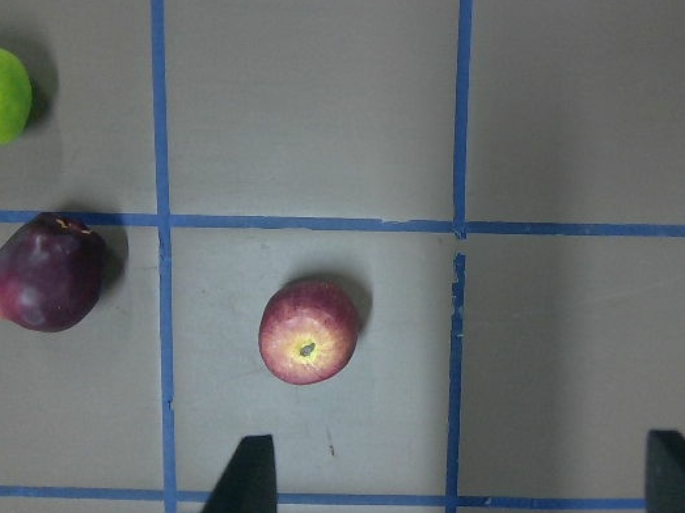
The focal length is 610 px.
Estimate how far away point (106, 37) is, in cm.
47.5
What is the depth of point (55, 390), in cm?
51.1
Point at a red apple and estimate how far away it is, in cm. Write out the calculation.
Pixel: (308, 335)
Edges: (309, 280), (309, 382)
Apparent size = 382 − 280 = 102 px
Real size ≈ 7.5 cm
Distance from the camera = focal length × real size / apparent size = 610 × 7.5 / 102 = 44.9 cm
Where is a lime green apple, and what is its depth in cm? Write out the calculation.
Pixel: (8, 81)
Edges: (9, 53), (9, 141)
Apparent size = 141 − 53 = 88 px
Real size ≈ 6.5 cm
Distance from the camera = focal length × real size / apparent size = 610 × 6.5 / 88 = 45.1 cm
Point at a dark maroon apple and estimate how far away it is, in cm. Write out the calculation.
Pixel: (46, 271)
Edges: (35, 328), (54, 213)
Apparent size = √((54 − 35)² + (328 − 213)²) = 117 px
Real size ≈ 8.4 cm
Distance from the camera = focal length × real size / apparent size = 610 × 8.4 / 117 = 43.8 cm
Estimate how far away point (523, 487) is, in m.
0.521
